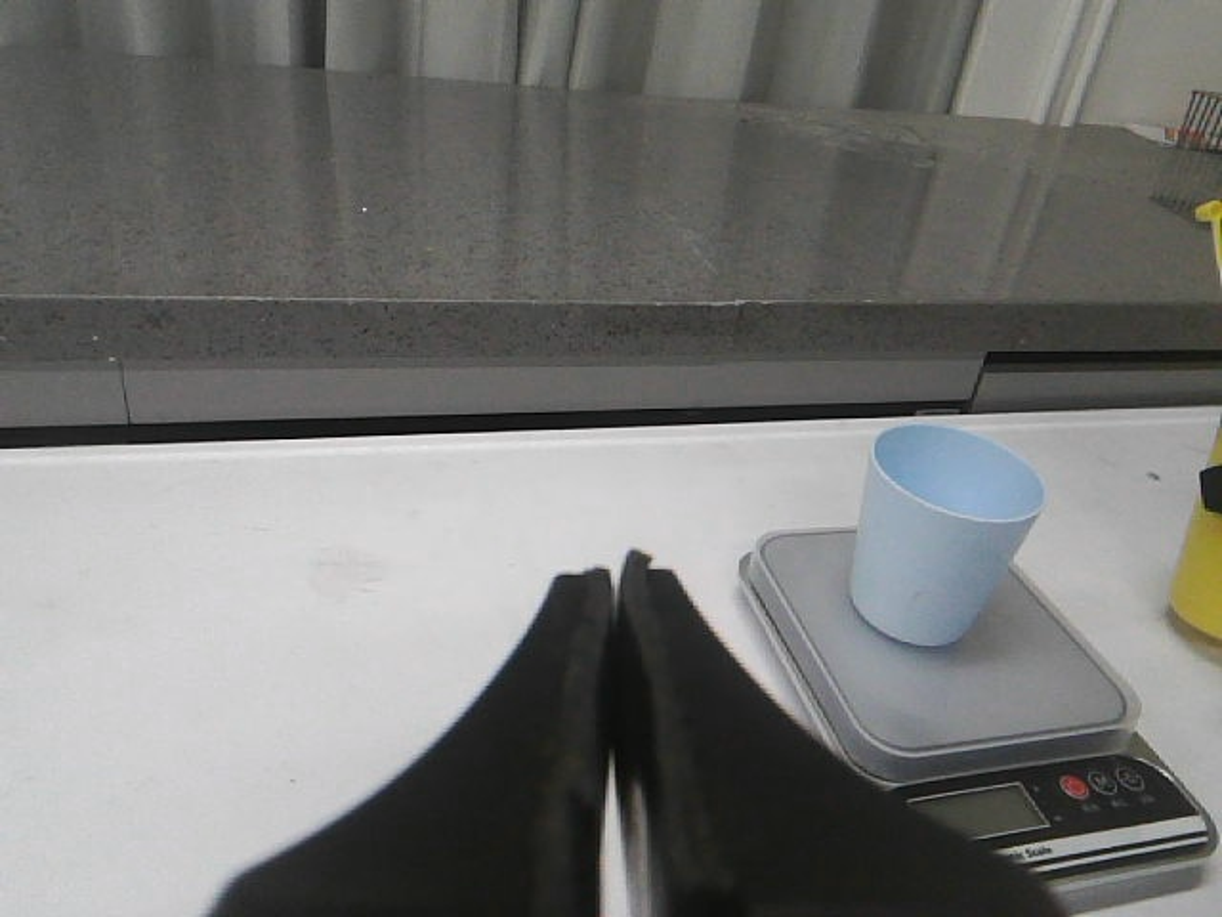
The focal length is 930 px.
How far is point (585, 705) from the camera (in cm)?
8.7
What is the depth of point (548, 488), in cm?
57.5
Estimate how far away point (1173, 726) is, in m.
0.462
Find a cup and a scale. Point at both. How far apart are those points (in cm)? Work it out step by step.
Cup: pixel (940, 562), depth ~ 40.0 cm
Scale: pixel (999, 730), depth ~ 40.0 cm
Gap in the image plane ~ 7.5 cm
Depth gap = 40.0 - 40.0 = 0.0 cm
Straight-line distance = sqrt(gap in the image plane**2 + depth gap**2) = sqrt(7.5**2 + 0.0**2) = 7.5 cm
